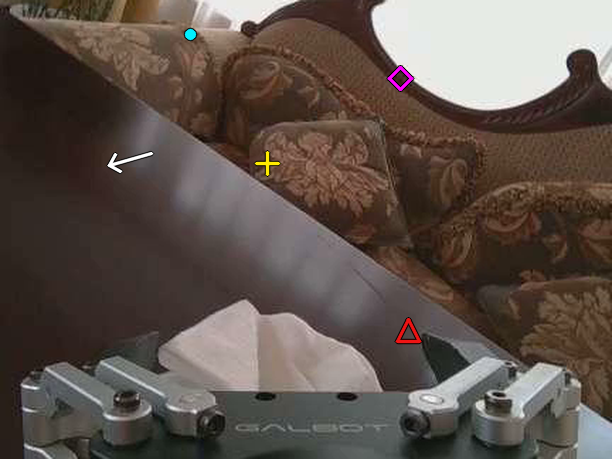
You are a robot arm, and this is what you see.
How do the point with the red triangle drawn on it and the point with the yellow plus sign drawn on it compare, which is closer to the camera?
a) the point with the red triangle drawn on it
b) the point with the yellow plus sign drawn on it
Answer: a) the point with the red triangle drawn on it
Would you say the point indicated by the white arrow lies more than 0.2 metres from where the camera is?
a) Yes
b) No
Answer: a) Yes
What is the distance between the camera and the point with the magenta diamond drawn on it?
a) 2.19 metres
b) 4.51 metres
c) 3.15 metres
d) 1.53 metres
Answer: d) 1.53 metres
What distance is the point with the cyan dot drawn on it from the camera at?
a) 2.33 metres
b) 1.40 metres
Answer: b) 1.40 metres
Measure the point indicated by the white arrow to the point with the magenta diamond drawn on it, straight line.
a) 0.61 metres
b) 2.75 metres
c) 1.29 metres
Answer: c) 1.29 metres
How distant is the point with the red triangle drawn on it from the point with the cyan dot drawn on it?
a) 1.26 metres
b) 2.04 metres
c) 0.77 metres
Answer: a) 1.26 metres
